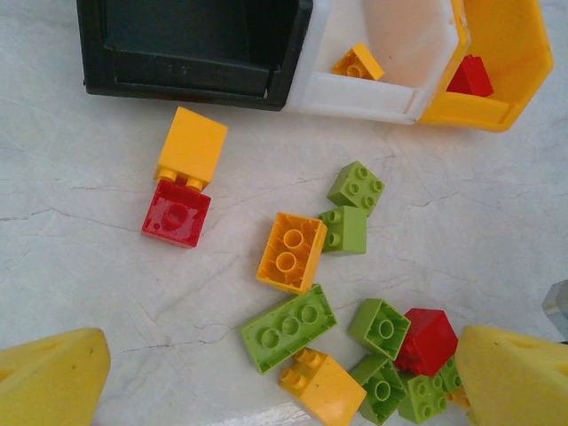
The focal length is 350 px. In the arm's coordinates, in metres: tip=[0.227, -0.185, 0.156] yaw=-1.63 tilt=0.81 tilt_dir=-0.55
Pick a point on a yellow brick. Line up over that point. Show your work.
Yellow brick: at (188, 160)
Spot straight below the gripper: (181, 319)
Error right in the image: about -0.007 m, after correcting for the viewing angle (in raw pixels, the point is right of the landing spot)
Error up in the image: about 0.091 m
Image right, in the arm's axes = (cos(yaw), sin(yaw)) = (cos(-1.63), sin(-1.63)) = (-0.059, -0.998)
Image up, in the arm's axes = (-sin(yaw), cos(yaw)) = (0.998, -0.059)
Move = error right * image right + error up * image up = -0.007 * (-0.059, -0.998) + 0.091 * (0.998, -0.059) = (0.091, 0.002) m
Goal = tip + move = (0.227, -0.185) + (0.091, 0.002) = (0.318, -0.183) m
Distance to move = sqrt(0.091^2 + 0.002^2) = 0.091 m
Lined up already (within 0.02 m)? 0.091 >= 0.02, so no
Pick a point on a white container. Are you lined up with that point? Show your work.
White container: at (409, 35)
Spot straight below the gripper: (181, 319)
Error right in the image: about 0.156 m
Error up in the image: about 0.218 m
Image right, in the arm's axes = (cos(yaw), sin(yaw)) = (cos(-1.63), sin(-1.63)) = (-0.059, -0.998)
Image up, in the arm's axes = (-sin(yaw), cos(yaw)) = (0.998, -0.059)
Move = error right * image right + error up * image up = 0.156 * (-0.059, -0.998) + 0.218 * (0.998, -0.059) = (0.208, -0.169) m
Goal = tip + move = (0.227, -0.185) + (0.208, -0.169) = (0.435, -0.354) m
Distance to move = sqrt(0.208^2 + (-0.169)^2) = 0.268 m
Lined up (within 0.02 m)? 0.268 >= 0.02, so no
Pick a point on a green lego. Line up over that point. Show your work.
Green lego: at (282, 330)
Spot straight below the gripper: (181, 319)
Error right in the image: about 0.063 m
Error up in the image: about -0.007 m
Image right, in the arm's axes = (cos(yaw), sin(yaw)) = (cos(-1.63), sin(-1.63)) = (-0.059, -0.998)
Image up, in the arm's axes = (-sin(yaw), cos(yaw)) = (0.998, -0.059)
Move = error right * image right + error up * image up = 0.063 * (-0.059, -0.998) + (-0.007) * (0.998, -0.059) = (-0.011, -0.062) m
Goal = tip + move = (0.227, -0.185) + (-0.011, -0.062) = (0.216, -0.247) m
Distance to move = sqrt((-0.011)^2 + (-0.062)^2) = 0.063 m
Lined up already (within 0.02 m)? 0.063 >= 0.02, so no
